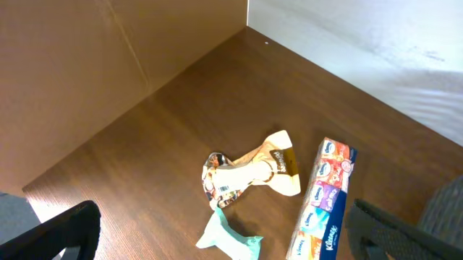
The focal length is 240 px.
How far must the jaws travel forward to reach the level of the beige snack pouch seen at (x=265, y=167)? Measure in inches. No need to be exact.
14 in
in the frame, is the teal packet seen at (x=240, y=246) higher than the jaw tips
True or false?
false
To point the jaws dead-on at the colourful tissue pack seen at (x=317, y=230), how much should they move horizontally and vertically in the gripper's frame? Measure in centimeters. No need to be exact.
right 16 cm; down 29 cm
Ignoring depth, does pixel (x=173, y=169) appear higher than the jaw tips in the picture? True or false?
true
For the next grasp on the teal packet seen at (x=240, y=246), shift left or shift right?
right
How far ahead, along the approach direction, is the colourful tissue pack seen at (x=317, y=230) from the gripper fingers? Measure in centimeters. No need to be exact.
24 cm
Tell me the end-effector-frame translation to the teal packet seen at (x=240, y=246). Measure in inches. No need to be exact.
right 1 in; down 12 in; forward 9 in
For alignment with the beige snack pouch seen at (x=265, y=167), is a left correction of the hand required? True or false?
false
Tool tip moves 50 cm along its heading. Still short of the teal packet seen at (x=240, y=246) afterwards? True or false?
false
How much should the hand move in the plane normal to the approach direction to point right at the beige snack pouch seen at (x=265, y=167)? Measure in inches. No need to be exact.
right 3 in; down 9 in
